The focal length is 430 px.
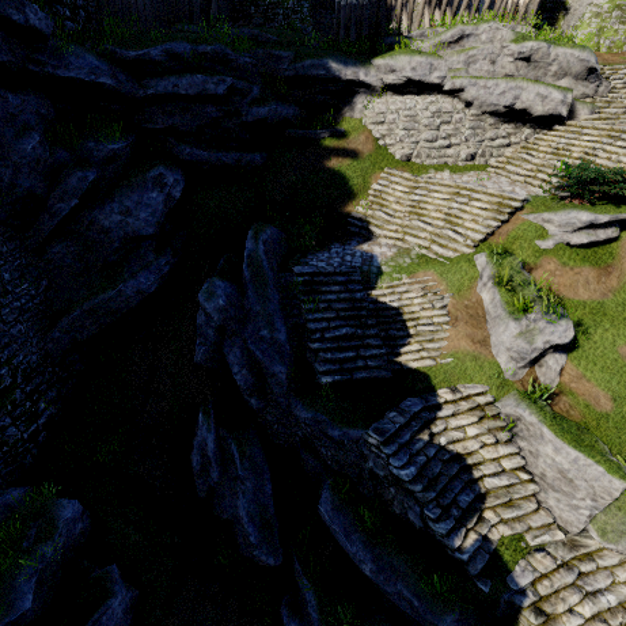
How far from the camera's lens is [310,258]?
1510cm

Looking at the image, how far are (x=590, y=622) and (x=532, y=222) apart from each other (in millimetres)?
10817

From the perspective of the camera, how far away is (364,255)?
606 inches

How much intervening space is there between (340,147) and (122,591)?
1694cm

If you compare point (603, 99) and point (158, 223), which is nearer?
point (158, 223)

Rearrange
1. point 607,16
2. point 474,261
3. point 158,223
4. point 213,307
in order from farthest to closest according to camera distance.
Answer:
point 607,16 > point 474,261 > point 158,223 > point 213,307

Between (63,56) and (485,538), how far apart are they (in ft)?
54.2

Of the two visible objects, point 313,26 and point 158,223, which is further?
point 313,26

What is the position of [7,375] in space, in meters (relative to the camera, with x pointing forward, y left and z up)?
(11.22, 8.43, -1.70)

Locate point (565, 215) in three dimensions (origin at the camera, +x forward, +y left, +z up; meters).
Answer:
(14.20, -7.70, 3.07)

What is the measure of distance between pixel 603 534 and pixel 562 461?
1.70 m

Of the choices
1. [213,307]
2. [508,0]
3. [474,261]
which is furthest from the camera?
[508,0]

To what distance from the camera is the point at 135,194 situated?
12.8m

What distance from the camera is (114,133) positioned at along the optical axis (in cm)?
1298

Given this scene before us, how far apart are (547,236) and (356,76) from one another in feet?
31.6

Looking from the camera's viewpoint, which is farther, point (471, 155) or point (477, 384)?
point (471, 155)

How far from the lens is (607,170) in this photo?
13800mm

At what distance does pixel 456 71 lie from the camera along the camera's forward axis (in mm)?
17934

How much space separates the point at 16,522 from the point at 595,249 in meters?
17.2

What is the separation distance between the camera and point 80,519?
1033 cm

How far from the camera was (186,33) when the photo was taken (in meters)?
14.4

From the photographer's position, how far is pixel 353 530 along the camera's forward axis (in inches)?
440

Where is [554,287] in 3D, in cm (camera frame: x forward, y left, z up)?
(1411, -730, 83)
